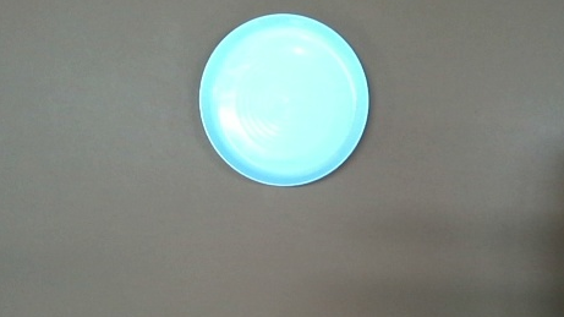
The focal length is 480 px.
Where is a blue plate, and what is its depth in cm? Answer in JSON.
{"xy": [283, 85], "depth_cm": 53.1}
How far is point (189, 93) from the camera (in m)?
0.533
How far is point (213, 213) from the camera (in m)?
0.548
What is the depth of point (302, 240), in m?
0.555
